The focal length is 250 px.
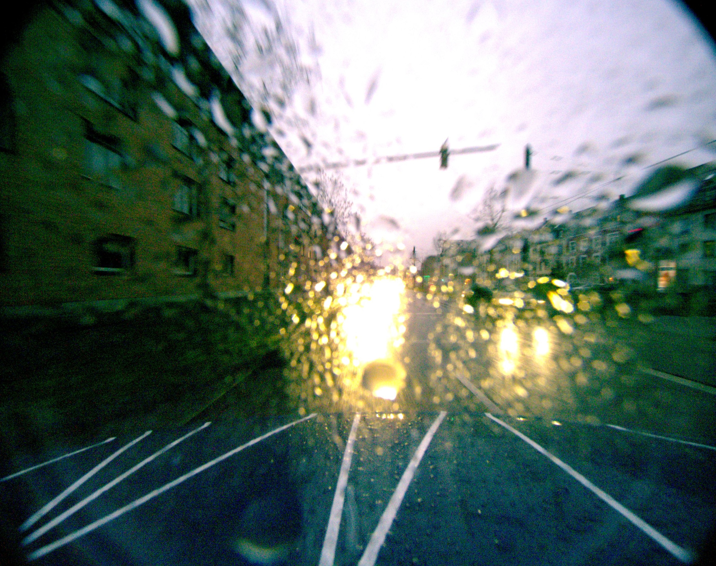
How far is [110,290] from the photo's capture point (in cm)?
954

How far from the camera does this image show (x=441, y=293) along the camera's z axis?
26.5m

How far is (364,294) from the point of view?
18.1 m

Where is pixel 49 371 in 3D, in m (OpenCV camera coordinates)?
(-5.03, 1.39, 4.08)

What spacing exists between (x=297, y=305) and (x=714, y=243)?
48.7 meters

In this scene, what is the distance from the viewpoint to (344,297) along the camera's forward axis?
882 inches

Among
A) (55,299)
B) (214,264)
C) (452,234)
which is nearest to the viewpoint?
(55,299)

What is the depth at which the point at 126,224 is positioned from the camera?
401 inches

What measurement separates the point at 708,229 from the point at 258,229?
2032 inches

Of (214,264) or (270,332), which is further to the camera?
(214,264)

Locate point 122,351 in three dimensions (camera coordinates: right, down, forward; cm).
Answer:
(-498, 138, 529)

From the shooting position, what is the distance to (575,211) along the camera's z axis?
191 feet

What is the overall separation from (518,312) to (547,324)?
1009 mm

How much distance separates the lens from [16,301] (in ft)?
23.2

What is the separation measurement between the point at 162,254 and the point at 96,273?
2.72m

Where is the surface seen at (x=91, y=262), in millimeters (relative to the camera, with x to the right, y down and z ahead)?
(-9514, -837, 8939)

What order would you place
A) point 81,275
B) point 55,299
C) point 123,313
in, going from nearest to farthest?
point 55,299
point 81,275
point 123,313

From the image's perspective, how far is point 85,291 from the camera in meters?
8.76

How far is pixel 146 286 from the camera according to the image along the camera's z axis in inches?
436

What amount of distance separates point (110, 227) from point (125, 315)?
11.1ft

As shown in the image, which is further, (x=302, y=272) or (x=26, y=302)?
(x=302, y=272)

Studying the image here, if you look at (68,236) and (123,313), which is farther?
(123,313)

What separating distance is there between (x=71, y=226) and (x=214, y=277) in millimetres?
7523
